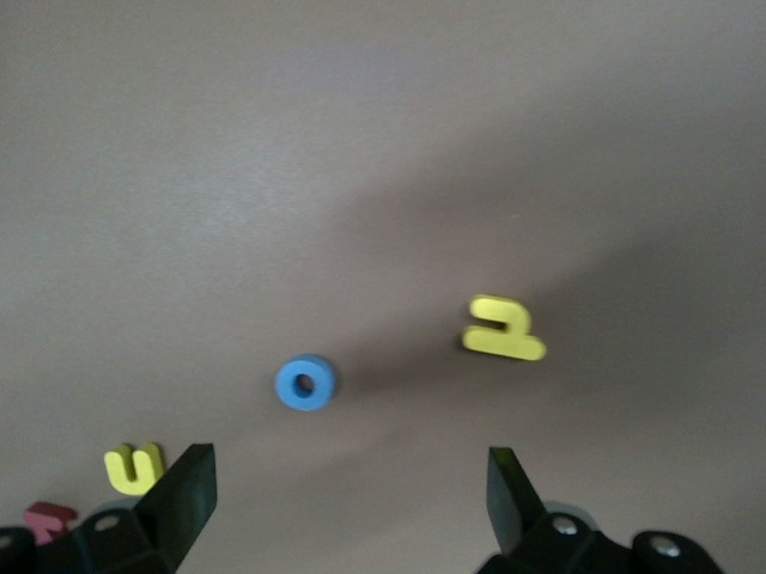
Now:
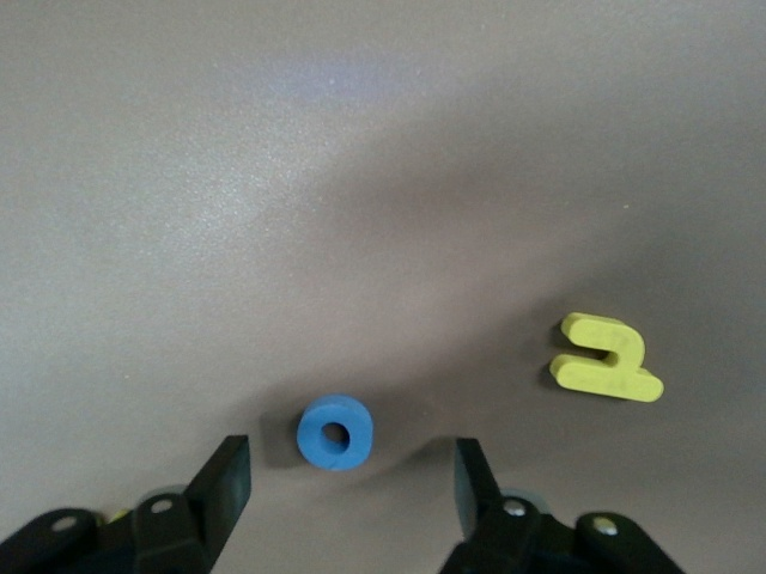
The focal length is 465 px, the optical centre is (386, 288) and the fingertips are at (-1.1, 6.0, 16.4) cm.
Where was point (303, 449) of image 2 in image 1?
[280, 394]
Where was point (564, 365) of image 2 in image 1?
[470, 332]
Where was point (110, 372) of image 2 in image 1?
[139, 338]
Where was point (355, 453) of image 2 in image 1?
[319, 397]
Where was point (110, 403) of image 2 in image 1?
[139, 361]
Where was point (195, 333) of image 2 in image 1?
[202, 307]
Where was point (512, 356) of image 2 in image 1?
[435, 327]
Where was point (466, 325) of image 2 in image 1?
[401, 303]
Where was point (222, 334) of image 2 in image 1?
[222, 308]
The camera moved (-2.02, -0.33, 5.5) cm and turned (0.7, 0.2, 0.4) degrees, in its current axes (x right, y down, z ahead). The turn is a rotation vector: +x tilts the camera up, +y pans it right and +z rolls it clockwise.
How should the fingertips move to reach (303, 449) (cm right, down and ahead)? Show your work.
Match in image 1: (280, 394)
Lens distortion: small
Corrected for the turn = (280, 394) rotated by (-0.7, -0.2, -0.4) degrees = (279, 401)
Disparity in y = 401 − 449 = -48 px
Pixels from centre = 401 − 288 = 113 px
Depth = (focal length × move down − pixels from centre × move ahead) ÷ disparity = (465 × (-0.33) − 113 × 5.5) ÷ (-48) = (-153.45 − 621.5) ÷ (-48) = -774.95 ÷ (-48) = 16.1 cm
Right of the camera = (x − centre x) × depth ÷ focal length = (303 − 386) × 16.1 ÷ 465 = -2.9 cm
Down from the camera = (y − centre y) × depth ÷ focal length = (449 − 288) × 16.1 ÷ 465 = 5.6 cm
Offset = (right, down, depth) − fingertips = (-2.9, 5.6, 16.1) − (-1.1, 6.0, 16.4) = (-1.8, -0.4, -0.3) cm
Is that point where the fingertips would close? yes
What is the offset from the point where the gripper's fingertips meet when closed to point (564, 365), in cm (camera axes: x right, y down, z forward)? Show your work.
Match in image 1: (470, 332)
Lens distortion: small
Corrected for the turn = (470, 332) rotated by (-0.7, -0.2, -0.4) degrees = (469, 337)
Disparity in x = 469 − 564 = -95 px
Pixels from centre = 469 − 386 = 83 px
Depth = (focal length × move right − pixels from centre × move ahead) ÷ disparity = (465 × (-2.02) − 83 × 5.5) ÷ (-95) = (-939.3 − 456.5) ÷ (-95) = -1395.8 ÷ (-95) = 14.7 cm
Right of the camera = (x − centre x) × depth ÷ focal length = (564 − 386) × 14.7 ÷ 465 = 5.6 cm
Down from the camera = (y − centre y) × depth ÷ focal length = (365 − 288) × 14.7 ÷ 465 = 2.4 cm
Offset = (right, down, depth) − fingertips = (5.6, 2.4, 14.7) − (-1.1, 6.0, 16.4) = (6.7, -3.6, -1.7) cm
Is that point where the fingertips would close? no
